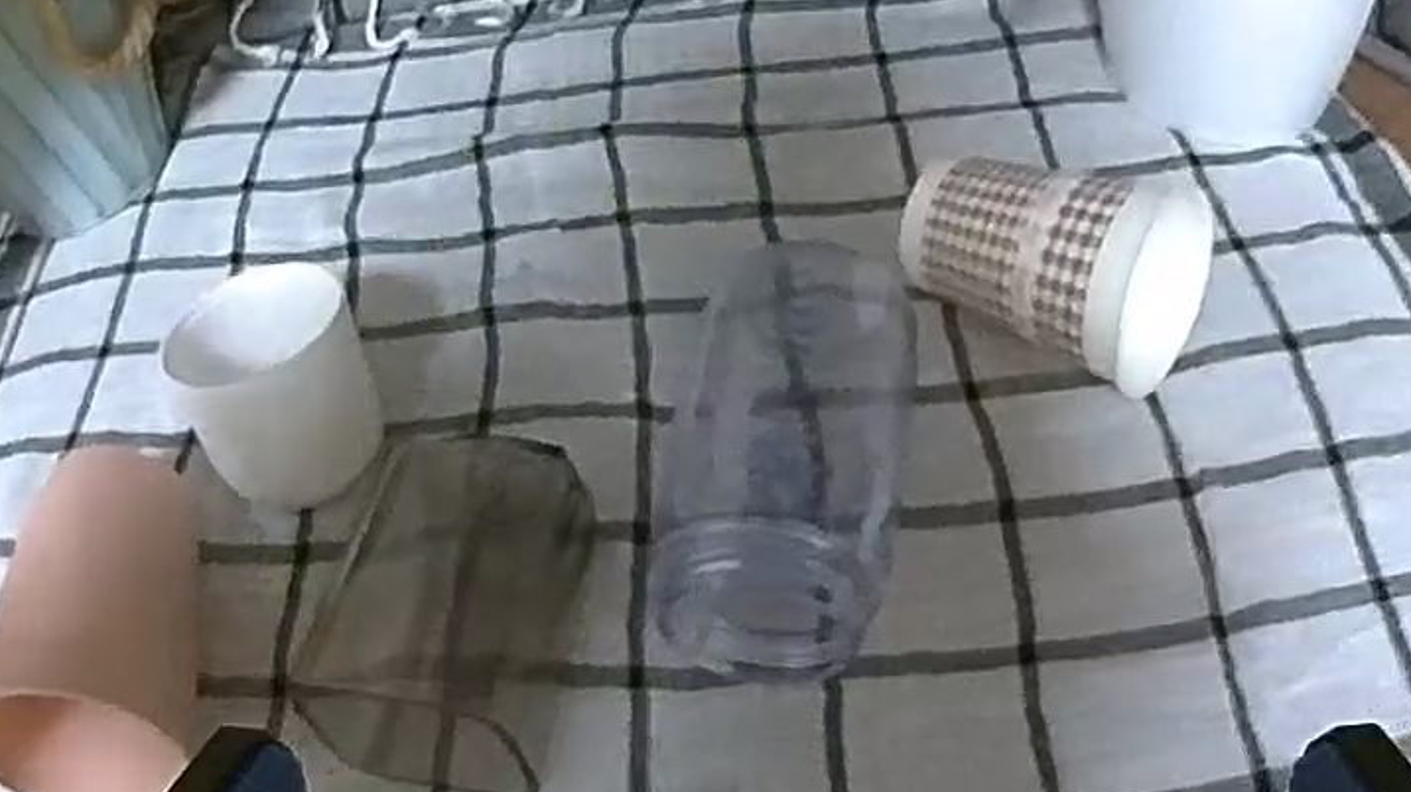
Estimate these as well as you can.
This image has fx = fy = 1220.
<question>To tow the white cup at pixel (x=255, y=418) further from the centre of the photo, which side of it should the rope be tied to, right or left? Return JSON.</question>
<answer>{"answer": "left"}</answer>
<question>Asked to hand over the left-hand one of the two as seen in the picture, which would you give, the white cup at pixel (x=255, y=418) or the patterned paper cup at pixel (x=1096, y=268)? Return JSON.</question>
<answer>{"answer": "the white cup"}</answer>
